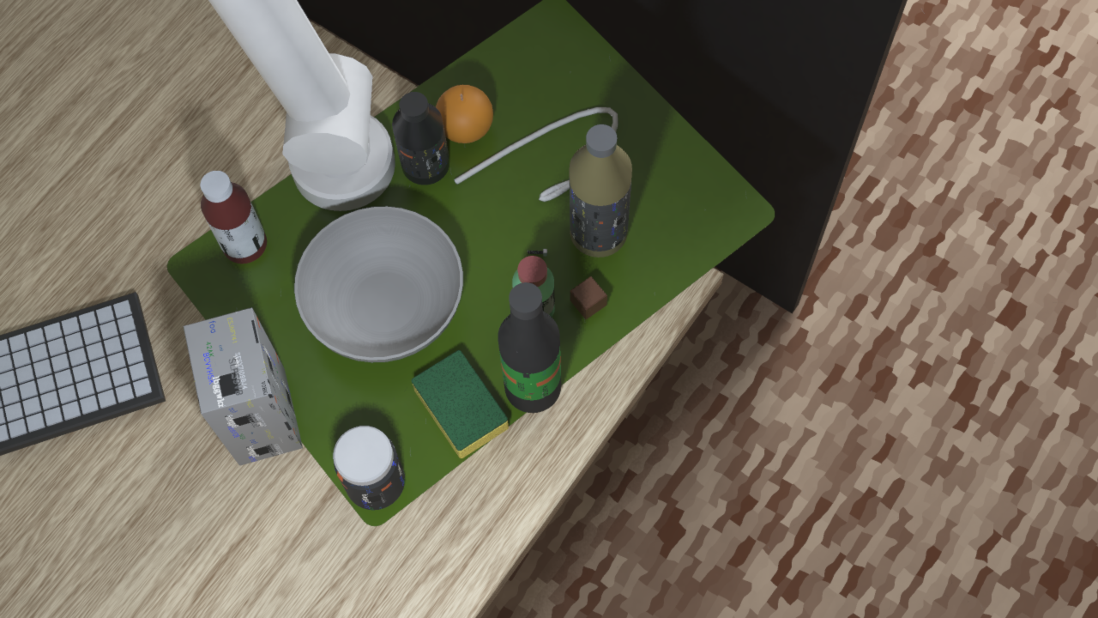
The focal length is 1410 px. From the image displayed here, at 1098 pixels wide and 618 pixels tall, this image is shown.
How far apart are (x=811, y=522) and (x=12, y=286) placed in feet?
3.928

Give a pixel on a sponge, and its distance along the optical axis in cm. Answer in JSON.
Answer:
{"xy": [460, 403], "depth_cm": 145.2}

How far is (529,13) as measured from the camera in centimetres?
168.0

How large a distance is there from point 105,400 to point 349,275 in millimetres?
287

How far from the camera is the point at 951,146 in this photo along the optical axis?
2.389 metres

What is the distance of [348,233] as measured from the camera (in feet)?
5.016

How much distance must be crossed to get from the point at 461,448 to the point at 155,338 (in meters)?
0.363

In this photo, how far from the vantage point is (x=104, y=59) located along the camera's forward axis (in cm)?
166.6

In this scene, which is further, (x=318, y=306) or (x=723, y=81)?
(x=723, y=81)

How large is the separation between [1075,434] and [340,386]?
124.6 cm

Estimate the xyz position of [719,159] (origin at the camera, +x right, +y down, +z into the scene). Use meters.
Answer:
(0.192, -0.169, 1.596)

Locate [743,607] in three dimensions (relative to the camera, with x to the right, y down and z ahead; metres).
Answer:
(0.287, 0.440, 2.087)

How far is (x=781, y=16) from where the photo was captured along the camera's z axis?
65.08 inches

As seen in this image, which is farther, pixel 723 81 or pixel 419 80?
pixel 419 80

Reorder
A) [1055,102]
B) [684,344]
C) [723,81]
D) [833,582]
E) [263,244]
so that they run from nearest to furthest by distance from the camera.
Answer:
[263,244]
[723,81]
[833,582]
[684,344]
[1055,102]

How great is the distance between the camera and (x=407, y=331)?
1.513 m

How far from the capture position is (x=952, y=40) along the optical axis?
247.2cm

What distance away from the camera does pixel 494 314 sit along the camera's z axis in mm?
1525
